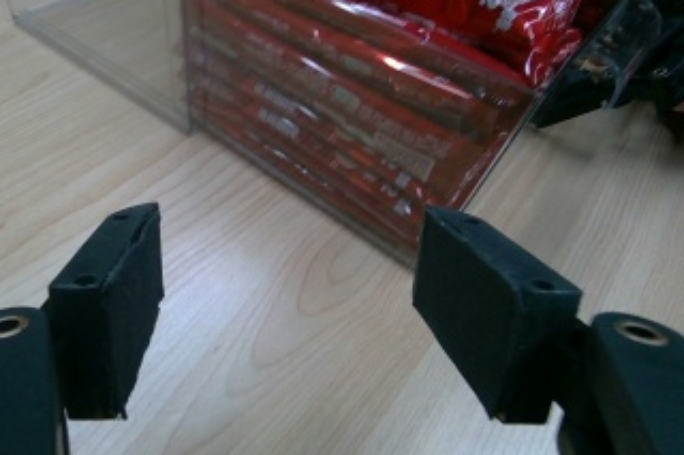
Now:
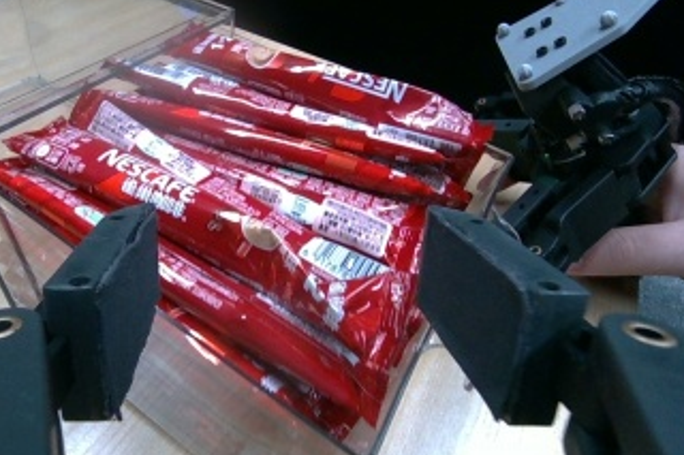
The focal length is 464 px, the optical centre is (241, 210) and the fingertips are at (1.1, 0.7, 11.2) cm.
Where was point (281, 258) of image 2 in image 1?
out of view
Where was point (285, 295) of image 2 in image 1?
[459, 20]
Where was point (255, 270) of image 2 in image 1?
[432, 4]
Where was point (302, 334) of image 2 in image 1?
[472, 46]
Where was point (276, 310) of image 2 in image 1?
[449, 38]
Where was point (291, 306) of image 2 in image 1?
[464, 27]
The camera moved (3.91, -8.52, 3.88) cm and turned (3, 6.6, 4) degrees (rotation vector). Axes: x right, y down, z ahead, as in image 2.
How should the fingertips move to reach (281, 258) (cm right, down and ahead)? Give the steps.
Match in image 1: out of view, so can't triangulate
Estimated depth ≈ 12.9 cm
Right of the camera = (x - centre x) × depth / focal length = (281 - 241) × 12.9 / 464 = 1.1 cm
Down from the camera = (y - centre y) × depth / focal length = (258 - 210) × 12.9 / 464 = 1.3 cm
From the fingertips = (right, down, depth) - fingertips = (1.1, 1.3, 12.9) - (1.1, 0.7, 11.2) = (0.0, 0.6, 1.7) cm
Between the fingers? maybe
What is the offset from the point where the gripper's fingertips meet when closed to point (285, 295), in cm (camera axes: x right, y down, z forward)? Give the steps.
Match in image 1: (459, 20)
Lens distortion: small
Without the rotation = (459, 20) rotated by (-3, -6.6, -4) degrees = (381, 43)
Shift in y = 43 - 295 = -252 px
Pixels from centre = 43 - 210 = -167 px
Depth = (focal length × move down - pixels from centre × move ahead) / shift = (464 × (-8.52) - (-167) × 3.88) / (-252) = (-3953.28 - (-647.96)) / (-252) = -3305.32 / (-252) = 13.1 cm
Right of the camera = (x - centre x) × depth / focal length = (285 - 241) × 13.1 / 464 = 1.2 cm
Down from the camera = (y - centre y) × depth / focal length = (295 - 210) × 13.1 / 464 = 2.4 cm
From the fingertips = (right, down, depth) - fingertips = (1.2, 2.4, 13.1) - (1.1, 0.7, 11.2) = (0.1, 1.7, 1.9) cm
Between the fingers? no
